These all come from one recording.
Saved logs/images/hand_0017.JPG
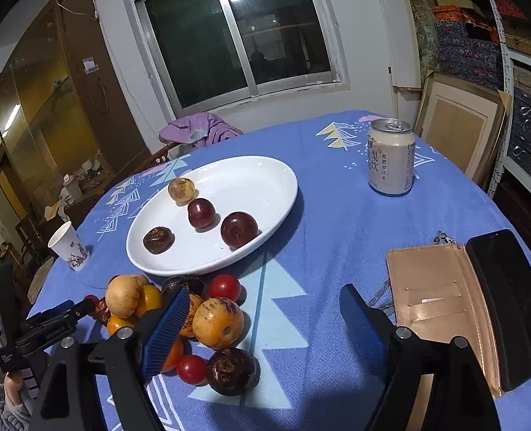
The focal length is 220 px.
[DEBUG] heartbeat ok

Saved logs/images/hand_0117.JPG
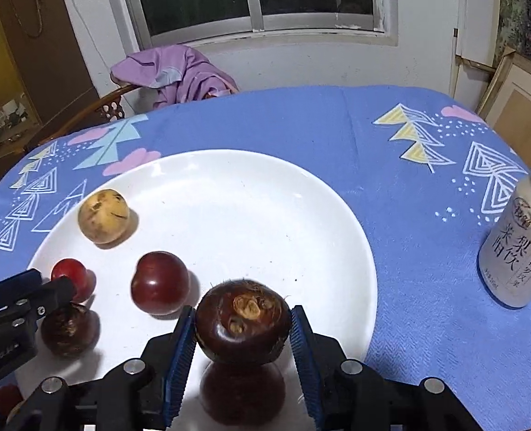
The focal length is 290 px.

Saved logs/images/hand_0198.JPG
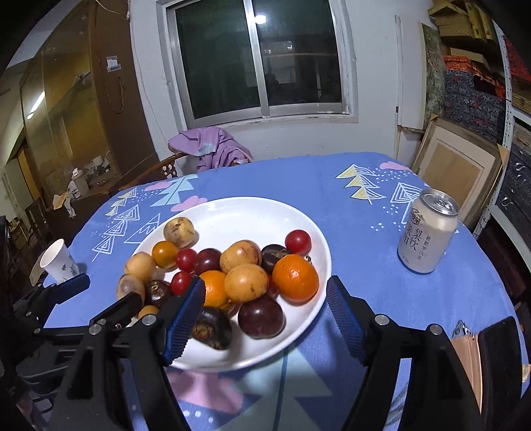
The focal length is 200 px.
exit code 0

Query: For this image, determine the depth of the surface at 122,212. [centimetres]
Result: 42.7
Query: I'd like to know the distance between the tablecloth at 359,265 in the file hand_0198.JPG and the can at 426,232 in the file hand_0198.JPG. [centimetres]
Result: 9.4
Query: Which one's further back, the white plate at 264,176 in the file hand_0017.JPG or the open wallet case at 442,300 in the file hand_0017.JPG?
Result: white plate
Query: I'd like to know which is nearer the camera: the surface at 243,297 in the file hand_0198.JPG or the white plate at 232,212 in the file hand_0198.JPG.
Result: surface at 243,297 in the file hand_0198.JPG
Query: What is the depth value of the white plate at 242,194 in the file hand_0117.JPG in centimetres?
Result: 23.7
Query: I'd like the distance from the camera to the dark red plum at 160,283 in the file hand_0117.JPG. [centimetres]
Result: 15.2
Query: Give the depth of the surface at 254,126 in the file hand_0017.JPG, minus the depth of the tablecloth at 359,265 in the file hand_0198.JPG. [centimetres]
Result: 110.1
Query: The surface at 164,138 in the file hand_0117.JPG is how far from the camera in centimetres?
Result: 35.1
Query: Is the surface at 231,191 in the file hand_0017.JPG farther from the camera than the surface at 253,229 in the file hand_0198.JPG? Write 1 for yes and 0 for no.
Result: 1
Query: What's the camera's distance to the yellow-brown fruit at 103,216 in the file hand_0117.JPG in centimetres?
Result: 20.0
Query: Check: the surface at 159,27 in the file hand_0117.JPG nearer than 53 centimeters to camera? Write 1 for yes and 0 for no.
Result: 0
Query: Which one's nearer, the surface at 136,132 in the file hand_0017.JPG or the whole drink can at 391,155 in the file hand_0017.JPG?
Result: whole drink can at 391,155 in the file hand_0017.JPG
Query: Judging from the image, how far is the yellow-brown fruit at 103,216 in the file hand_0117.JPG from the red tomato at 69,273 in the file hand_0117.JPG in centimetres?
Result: 5.5
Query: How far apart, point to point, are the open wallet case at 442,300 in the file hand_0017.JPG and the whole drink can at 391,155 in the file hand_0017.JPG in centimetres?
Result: 16.8
